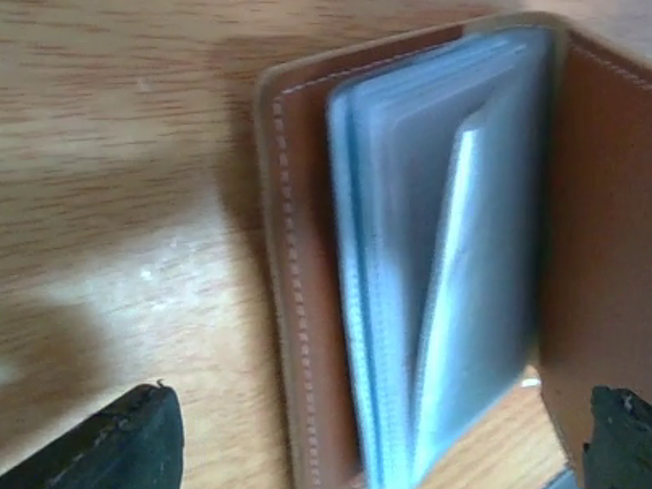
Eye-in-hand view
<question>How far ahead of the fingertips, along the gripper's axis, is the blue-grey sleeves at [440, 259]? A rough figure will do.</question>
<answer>1 in.</answer>
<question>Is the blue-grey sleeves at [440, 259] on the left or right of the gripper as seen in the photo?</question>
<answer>Right.</answer>
